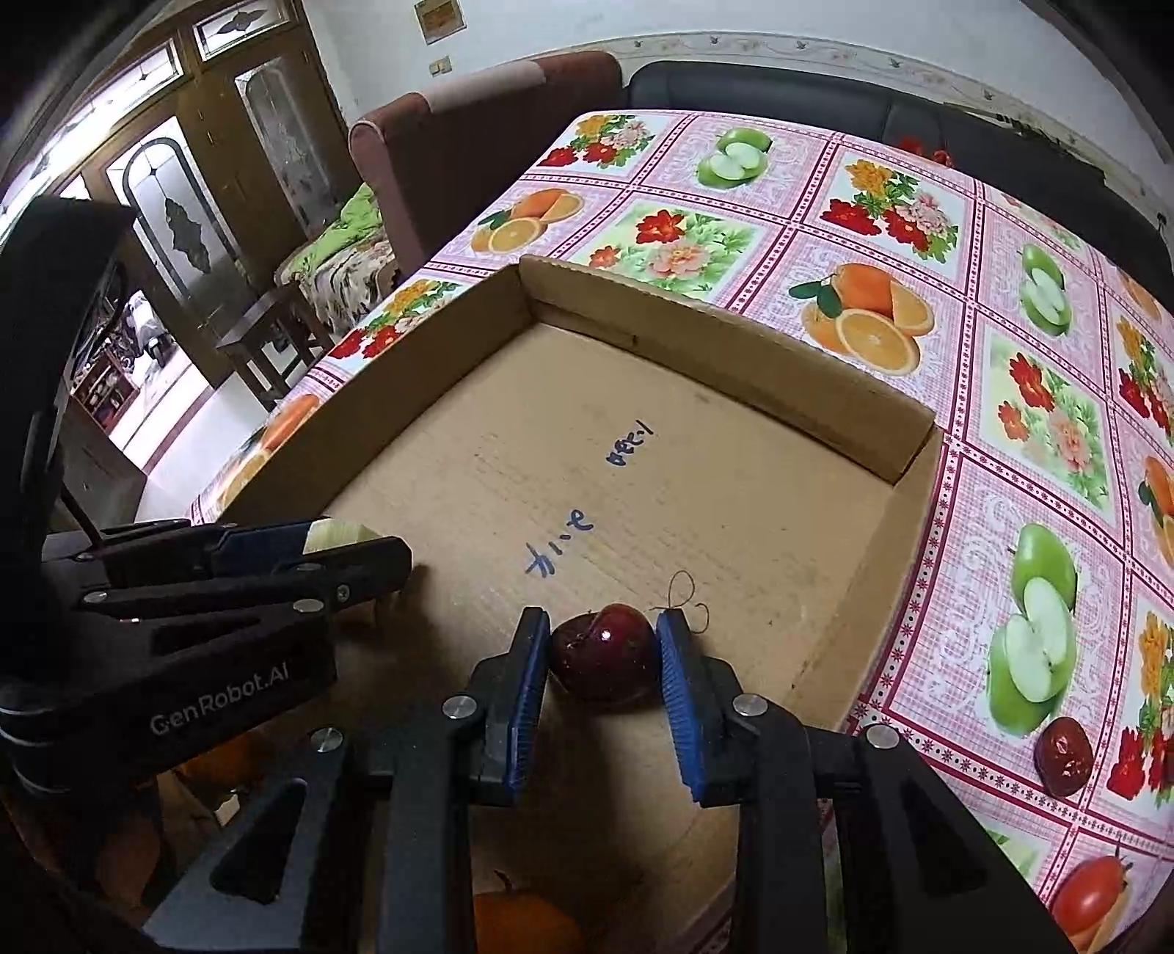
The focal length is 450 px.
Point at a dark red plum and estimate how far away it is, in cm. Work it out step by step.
Location: (604, 654)
Endpoints: (555, 678), (657, 644)
Size in pixels = √((657 − 555)² + (678 − 644)²) = 108 px
True size ≈ 2.7 cm
Depth = focal length × true size ÷ size in pixels = 450 × 2.7 ÷ 108 = 11.2 cm
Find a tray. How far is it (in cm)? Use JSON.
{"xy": [734, 353], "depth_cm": 16.0}
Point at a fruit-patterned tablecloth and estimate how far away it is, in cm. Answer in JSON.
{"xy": [881, 243], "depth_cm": 20.6}
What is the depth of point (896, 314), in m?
0.187
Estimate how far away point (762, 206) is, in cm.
23.7
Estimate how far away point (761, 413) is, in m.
0.169
